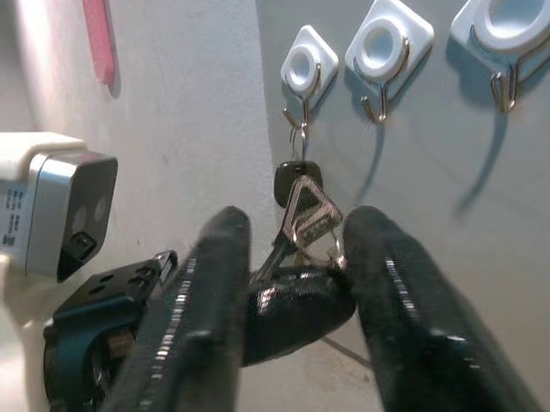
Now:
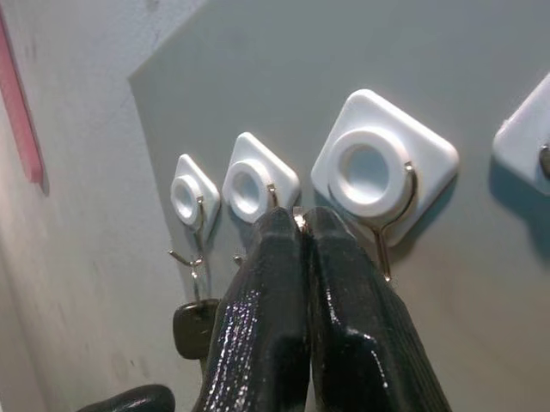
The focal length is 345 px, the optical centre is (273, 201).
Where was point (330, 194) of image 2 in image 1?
[471, 35]
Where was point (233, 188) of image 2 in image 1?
[363, 46]
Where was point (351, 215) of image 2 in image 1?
[488, 52]
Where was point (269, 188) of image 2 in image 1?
[404, 41]
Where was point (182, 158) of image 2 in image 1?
[304, 29]
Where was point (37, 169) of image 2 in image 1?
[110, 69]
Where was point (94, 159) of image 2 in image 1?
[185, 50]
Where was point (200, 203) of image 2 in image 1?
[318, 69]
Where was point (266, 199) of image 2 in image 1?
[399, 52]
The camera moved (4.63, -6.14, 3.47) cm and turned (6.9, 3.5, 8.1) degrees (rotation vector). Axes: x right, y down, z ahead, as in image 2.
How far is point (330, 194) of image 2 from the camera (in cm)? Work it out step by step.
In image 1: (471, 35)
Lens distortion: small
Without the rotation = (471, 35) rotated by (-6.9, -3.5, -8.1) degrees = (415, 65)
Shift in y = 65 - 194 = -129 px
Pixels from centre = 65 - 201 = -136 px
Depth = (focal length * move down - pixels from centre * move ahead) / shift = (345 * (-6.14) - (-136) * 3.47) / (-129) = (-2118.3 - (-471.92)) / (-129) = -1646.38 / (-129) = 12.8 cm
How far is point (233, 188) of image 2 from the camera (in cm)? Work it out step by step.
In image 1: (363, 46)
Lens distortion: small
Without the rotation = (363, 46) rotated by (-6.9, -3.5, -8.1) degrees = (319, 86)
Shift in y = 86 - 188 = -102 px
Pixels from centre = 86 - 201 = -115 px
Depth = (focal length * move down - pixels from centre * move ahead) / shift = (345 * (-6.14) - (-115) * 3.47) / (-102) = (-2118.3 - (-399.05)) / (-102) = -1719.25 / (-102) = 16.9 cm
